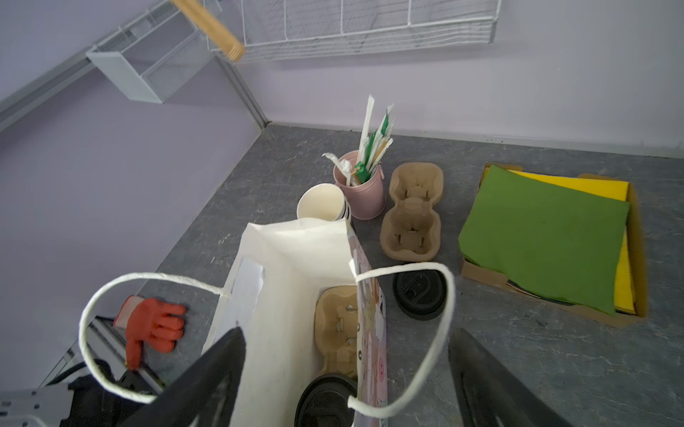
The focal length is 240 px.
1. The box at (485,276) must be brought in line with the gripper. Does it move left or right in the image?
left
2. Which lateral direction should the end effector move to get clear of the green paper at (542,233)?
left
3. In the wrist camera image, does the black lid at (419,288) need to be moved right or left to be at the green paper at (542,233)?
right
